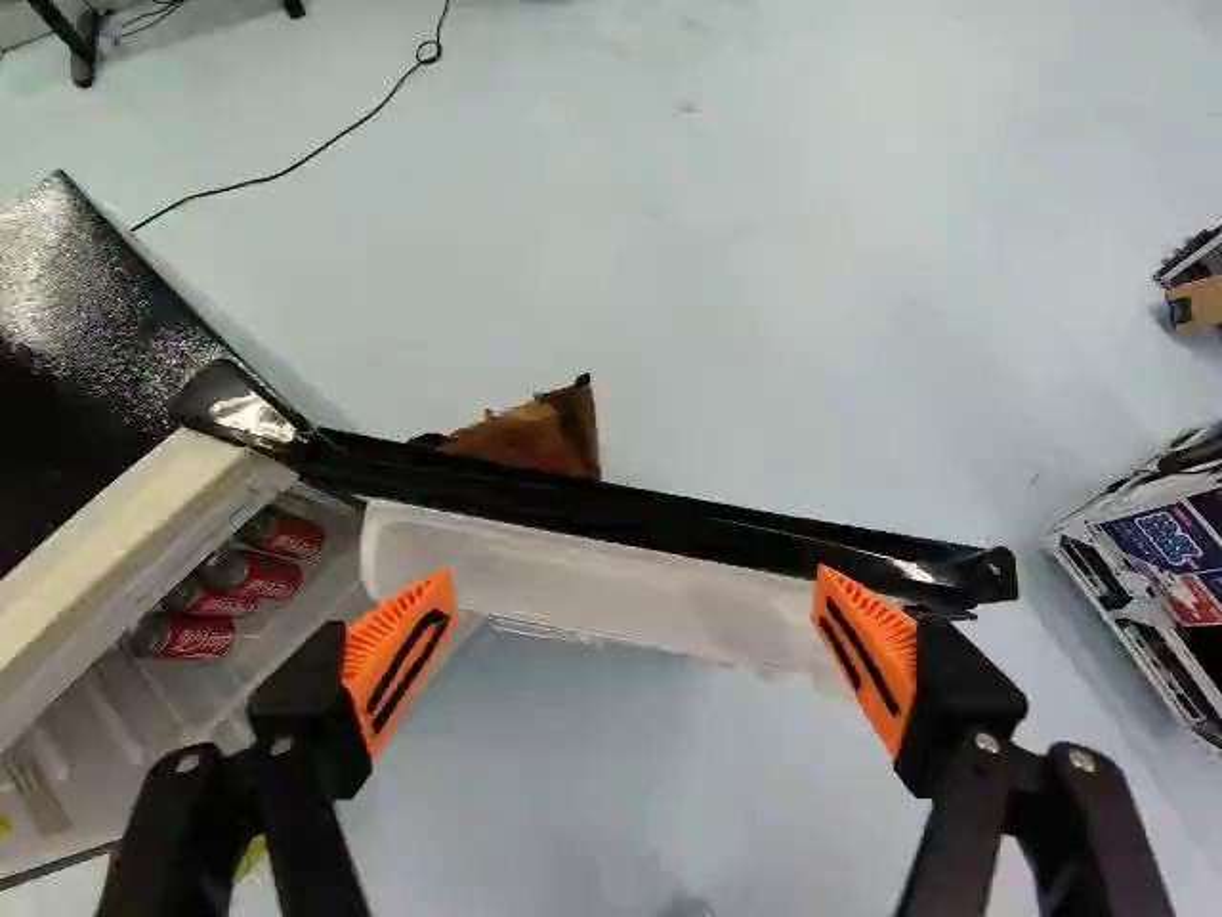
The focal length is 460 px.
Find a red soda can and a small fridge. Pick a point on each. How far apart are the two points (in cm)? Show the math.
Red soda can: at (235, 572), depth: about 55.4 cm
Small fridge: at (149, 440), depth: about 30.1 cm
Offset across the image: about 21.2 cm
Depth offset = 55.4 - 30.1 = 25.3 cm
Straight-line distance = sqrt(offset across the image^2 + depth offset^2) = sqrt(21.2^2 + 25.3^2) = 33.0 cm
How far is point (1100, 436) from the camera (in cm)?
124.2
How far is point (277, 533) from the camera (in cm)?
59.1
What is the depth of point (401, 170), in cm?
154.7
